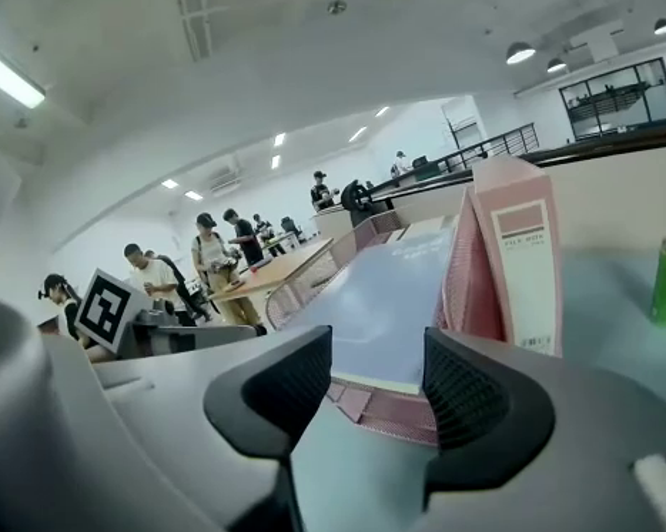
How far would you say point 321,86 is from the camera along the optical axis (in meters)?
2.225

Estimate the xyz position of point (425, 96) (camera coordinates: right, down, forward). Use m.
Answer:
(1.475, -2.836, 2.655)

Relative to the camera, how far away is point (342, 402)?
33.9cm

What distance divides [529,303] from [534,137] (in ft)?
24.046

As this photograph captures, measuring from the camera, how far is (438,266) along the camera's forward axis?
0.235m

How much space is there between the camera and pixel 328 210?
210.1cm

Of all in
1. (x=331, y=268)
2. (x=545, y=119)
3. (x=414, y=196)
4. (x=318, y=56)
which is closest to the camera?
(x=331, y=268)

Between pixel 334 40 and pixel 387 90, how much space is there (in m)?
1.077

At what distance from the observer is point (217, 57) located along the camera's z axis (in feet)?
5.842

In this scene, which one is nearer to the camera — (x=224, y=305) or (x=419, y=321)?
(x=419, y=321)

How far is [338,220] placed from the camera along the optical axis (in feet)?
6.174

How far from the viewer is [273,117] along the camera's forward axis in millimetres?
2235

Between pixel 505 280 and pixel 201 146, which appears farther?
pixel 201 146

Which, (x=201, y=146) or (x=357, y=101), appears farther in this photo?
(x=357, y=101)

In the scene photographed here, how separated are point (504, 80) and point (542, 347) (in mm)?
6570

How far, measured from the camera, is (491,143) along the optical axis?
3.549 meters

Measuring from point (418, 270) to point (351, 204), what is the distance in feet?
3.067

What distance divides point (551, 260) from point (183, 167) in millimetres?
3027

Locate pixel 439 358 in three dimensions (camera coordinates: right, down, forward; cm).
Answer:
(4.1, 3.9, 7.8)

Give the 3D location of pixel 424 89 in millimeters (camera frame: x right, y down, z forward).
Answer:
(1439, -2948, 2599)

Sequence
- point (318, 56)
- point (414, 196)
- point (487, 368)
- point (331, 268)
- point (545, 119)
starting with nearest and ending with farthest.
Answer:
point (487, 368) → point (331, 268) → point (414, 196) → point (318, 56) → point (545, 119)

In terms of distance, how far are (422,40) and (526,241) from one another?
4402 millimetres

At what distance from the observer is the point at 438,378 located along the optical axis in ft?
0.259
